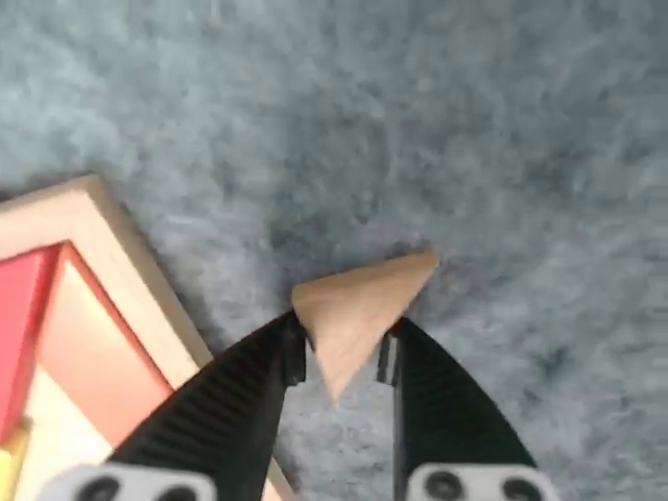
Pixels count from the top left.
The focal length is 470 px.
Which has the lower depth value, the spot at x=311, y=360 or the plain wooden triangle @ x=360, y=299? The plain wooden triangle @ x=360, y=299.
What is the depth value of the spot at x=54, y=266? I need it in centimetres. Approx. 11.0 centimetres.
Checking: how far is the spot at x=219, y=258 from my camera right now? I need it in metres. Approx. 0.121 metres.
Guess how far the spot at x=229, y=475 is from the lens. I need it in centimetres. Approx. 7.8 centimetres.
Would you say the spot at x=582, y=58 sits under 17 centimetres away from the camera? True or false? True.
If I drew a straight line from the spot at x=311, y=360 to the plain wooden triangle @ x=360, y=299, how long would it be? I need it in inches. Approx. 1.5 inches.
